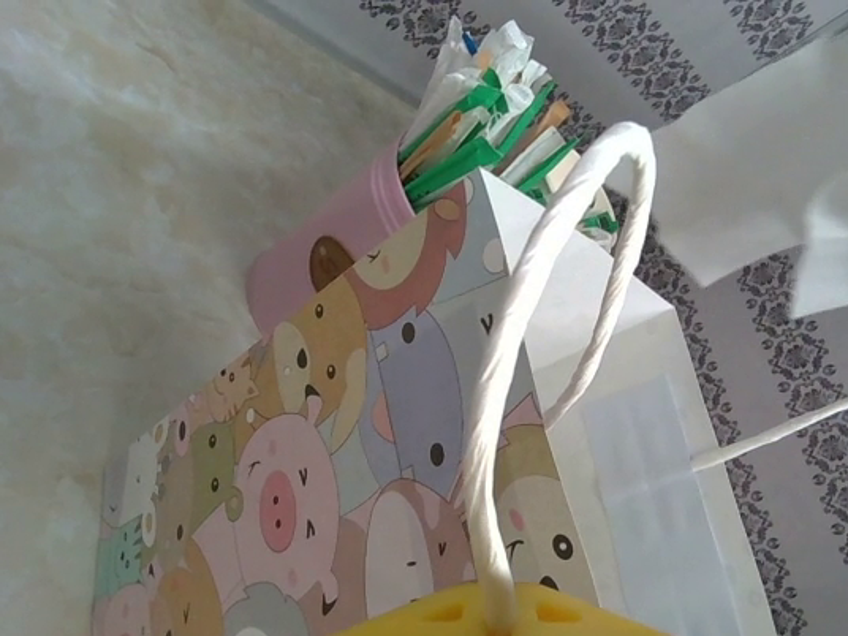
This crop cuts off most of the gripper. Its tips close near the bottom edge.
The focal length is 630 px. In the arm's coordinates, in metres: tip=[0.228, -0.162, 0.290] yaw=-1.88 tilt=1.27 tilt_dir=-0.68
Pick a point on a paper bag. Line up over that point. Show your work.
Paper bag: pixel (301, 507)
Going straight down, the gripper lands: left of the image
Offset right in the image ~ 0.020 m
Offset up in the image ~ 0.055 m
Image right, in the arm's axes = (cos(yaw), sin(yaw)) = (cos(-1.88), sin(-1.88)) = (-0.304, -0.953)
Image up, in the arm's axes = (-sin(yaw), cos(yaw)) = (0.953, -0.304)
Move = offset right * image right + offset up * image up = 0.020 * (-0.304, -0.953) + 0.055 * (0.953, -0.304) = (0.046, -0.036) m
New position = tip + move = (0.228, -0.162) + (0.046, -0.036) = (0.274, -0.198) m
Length of the move = sqrt(0.046**2 + (-0.036)**2) = 0.058 m
Lined up to begin with (within 0.02 m)? 0.058 >= 0.02, so no
